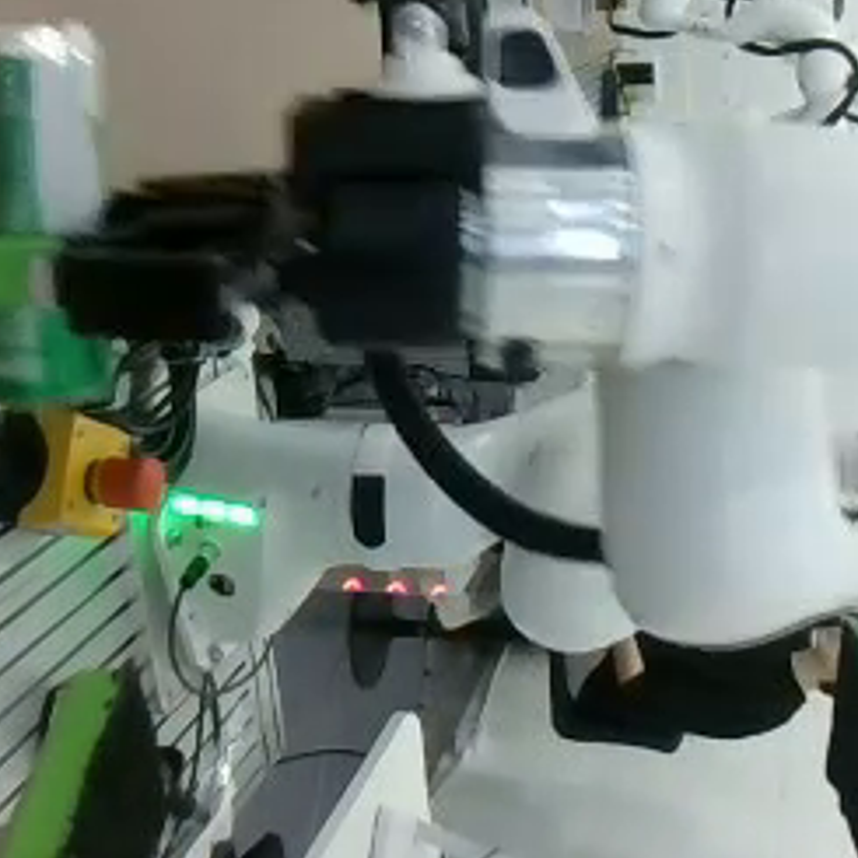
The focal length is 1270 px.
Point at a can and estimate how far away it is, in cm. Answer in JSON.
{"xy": [22, 208], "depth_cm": 40.1}
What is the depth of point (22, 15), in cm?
59.7
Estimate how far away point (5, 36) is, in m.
0.400
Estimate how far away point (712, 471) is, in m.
0.454
